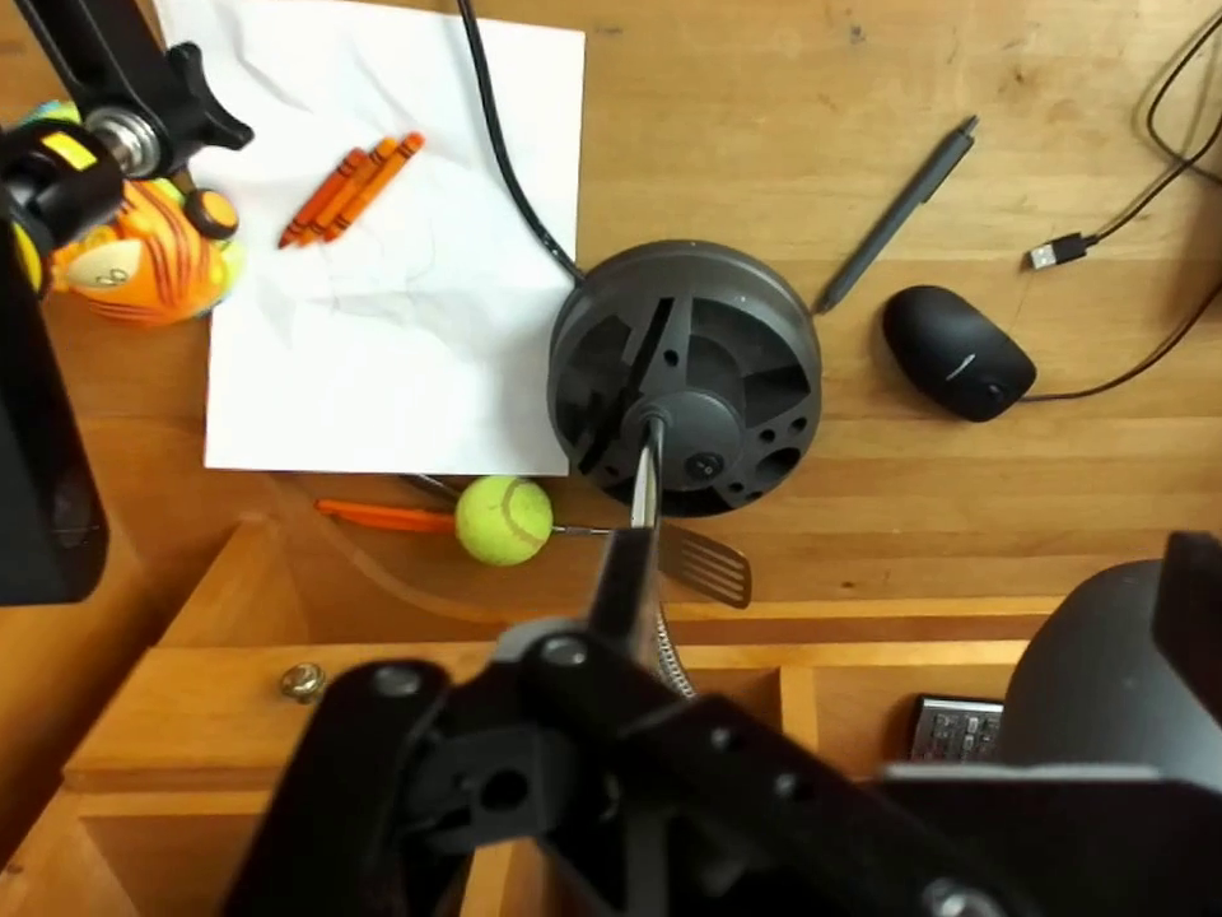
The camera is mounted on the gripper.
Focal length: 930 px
Query: Which direction, right or left, would you tug the mouse to get it nearer the middle of the image?
Result: Left
Query: Starting at the small round button at (703, 464) and applying the offset to the mouse twice, on which side of the mouse do you land, right or left?
Result: Right
